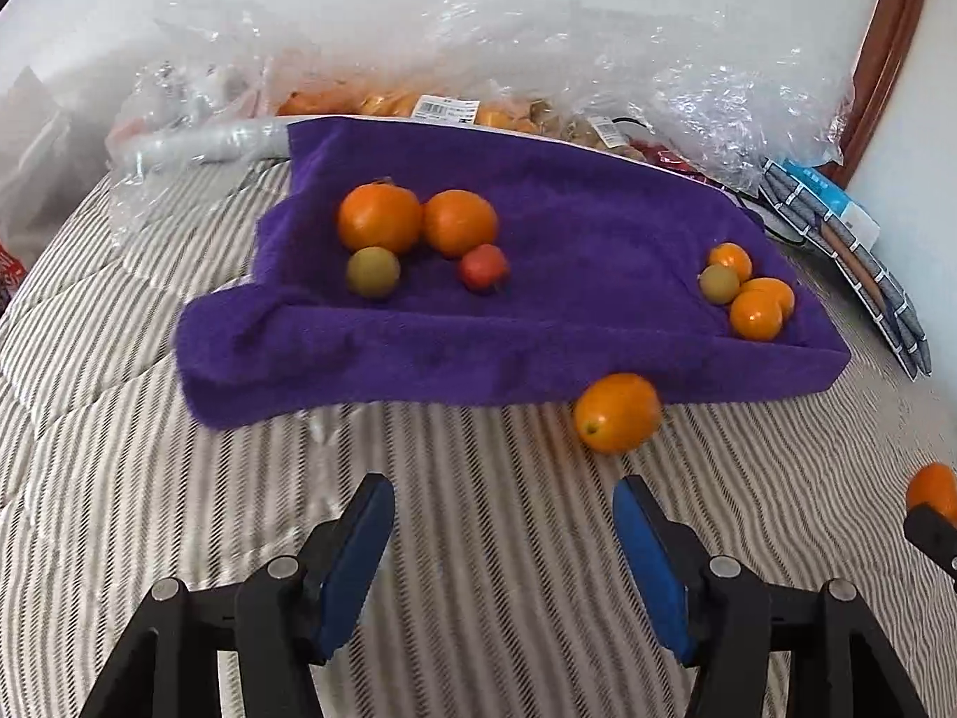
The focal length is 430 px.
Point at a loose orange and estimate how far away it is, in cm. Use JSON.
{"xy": [618, 411], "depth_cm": 15.6}
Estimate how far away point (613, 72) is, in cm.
35.1
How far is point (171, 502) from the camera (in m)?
0.112
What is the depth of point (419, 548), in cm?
13.0
